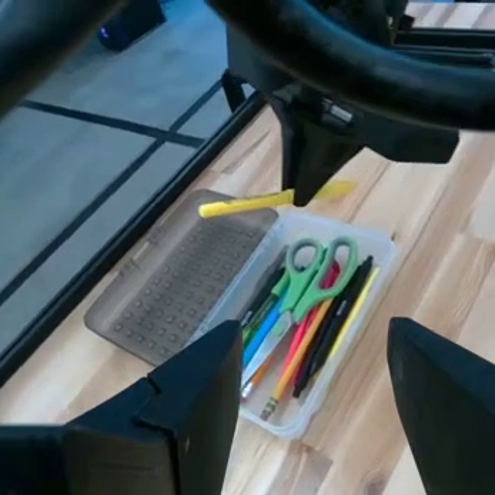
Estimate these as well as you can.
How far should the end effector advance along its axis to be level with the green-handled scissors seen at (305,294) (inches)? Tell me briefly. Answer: Approx. 12.4in.
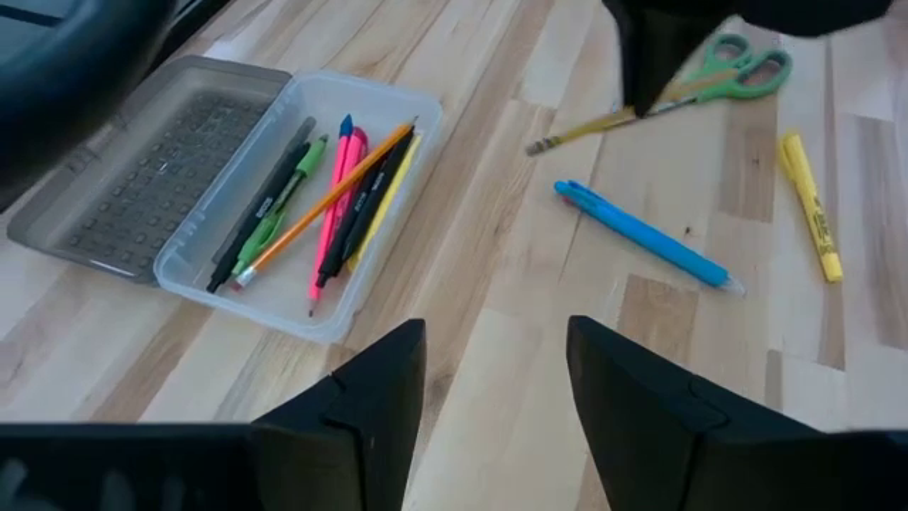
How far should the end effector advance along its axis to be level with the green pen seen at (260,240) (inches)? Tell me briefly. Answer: Approx. 8.8in.
